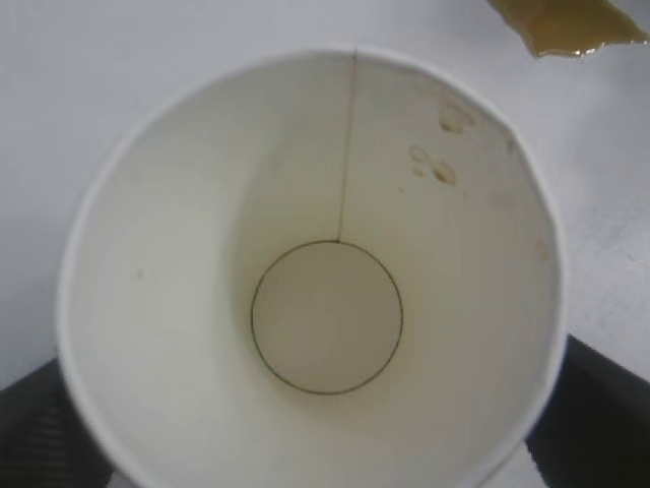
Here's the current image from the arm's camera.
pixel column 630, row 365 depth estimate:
20 cm
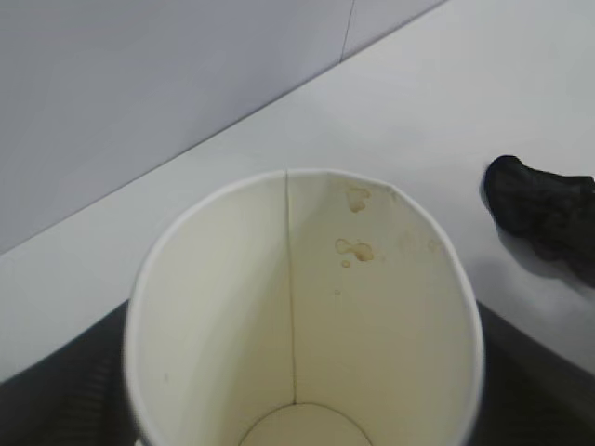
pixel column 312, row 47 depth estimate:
41 cm
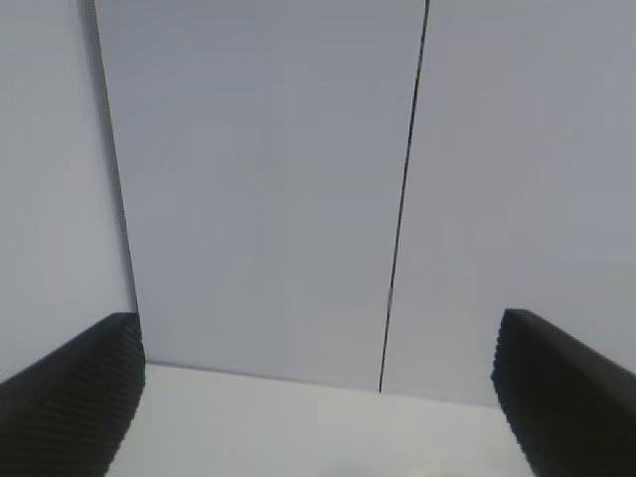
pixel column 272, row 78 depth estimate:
56 cm
